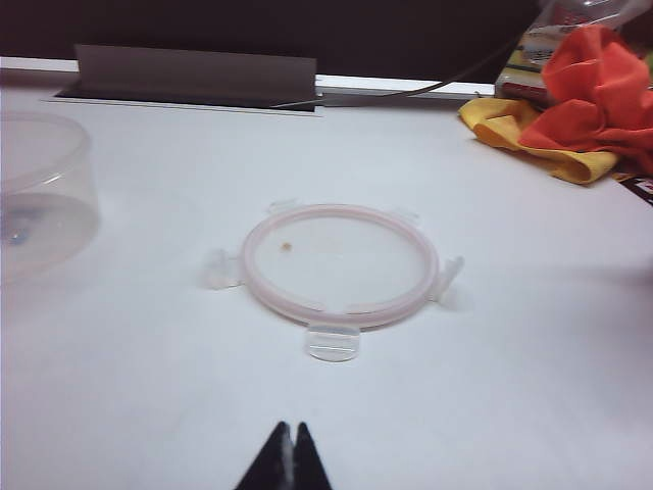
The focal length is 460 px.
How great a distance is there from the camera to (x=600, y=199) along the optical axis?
0.485 m

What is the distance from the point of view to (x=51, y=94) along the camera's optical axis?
67.4 cm

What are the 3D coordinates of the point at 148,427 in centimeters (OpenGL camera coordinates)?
(-9.4, -9.4, -23.8)

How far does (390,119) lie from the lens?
26.13 inches

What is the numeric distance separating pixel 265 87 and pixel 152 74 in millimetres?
176

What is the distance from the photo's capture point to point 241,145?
556 mm

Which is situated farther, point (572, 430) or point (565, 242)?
point (565, 242)

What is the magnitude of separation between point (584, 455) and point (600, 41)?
0.518m

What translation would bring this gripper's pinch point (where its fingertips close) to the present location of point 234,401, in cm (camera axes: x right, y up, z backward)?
(-4.5, -4.9, -15.8)

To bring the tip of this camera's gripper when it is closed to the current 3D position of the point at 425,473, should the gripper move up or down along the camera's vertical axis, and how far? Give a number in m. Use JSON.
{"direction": "down", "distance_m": 0.074}

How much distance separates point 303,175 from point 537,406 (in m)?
0.325

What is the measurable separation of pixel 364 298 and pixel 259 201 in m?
0.169

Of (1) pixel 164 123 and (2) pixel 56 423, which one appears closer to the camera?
(2) pixel 56 423

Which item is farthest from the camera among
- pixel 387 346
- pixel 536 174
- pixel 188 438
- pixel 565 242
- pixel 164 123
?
pixel 164 123

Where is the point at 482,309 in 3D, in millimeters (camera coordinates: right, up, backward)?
(106, -47, -330)

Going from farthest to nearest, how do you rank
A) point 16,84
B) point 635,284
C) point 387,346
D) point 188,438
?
point 16,84 > point 635,284 > point 387,346 > point 188,438

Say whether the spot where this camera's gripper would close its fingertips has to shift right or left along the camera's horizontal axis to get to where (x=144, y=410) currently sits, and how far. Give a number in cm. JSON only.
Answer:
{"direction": "left", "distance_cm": 9.0}

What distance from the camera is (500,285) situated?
355 mm

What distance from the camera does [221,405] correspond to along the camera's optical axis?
9.89 inches

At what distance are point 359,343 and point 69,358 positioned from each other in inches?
6.78

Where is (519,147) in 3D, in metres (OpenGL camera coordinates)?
(0.228, 0.117, -0.567)

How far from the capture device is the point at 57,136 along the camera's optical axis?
1.217 ft

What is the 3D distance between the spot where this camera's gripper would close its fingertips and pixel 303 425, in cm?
15.5

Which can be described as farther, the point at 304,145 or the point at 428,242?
the point at 304,145

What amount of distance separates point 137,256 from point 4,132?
0.159 meters

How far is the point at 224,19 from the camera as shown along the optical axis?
2.315 ft

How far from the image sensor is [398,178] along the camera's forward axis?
0.506 metres
